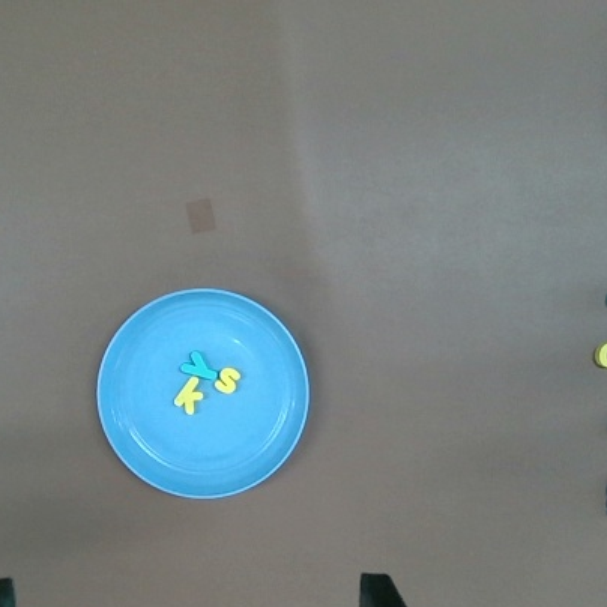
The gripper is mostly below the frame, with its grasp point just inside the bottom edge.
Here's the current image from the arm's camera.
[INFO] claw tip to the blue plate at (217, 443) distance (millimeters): 402
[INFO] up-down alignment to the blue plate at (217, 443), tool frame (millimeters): down: 47
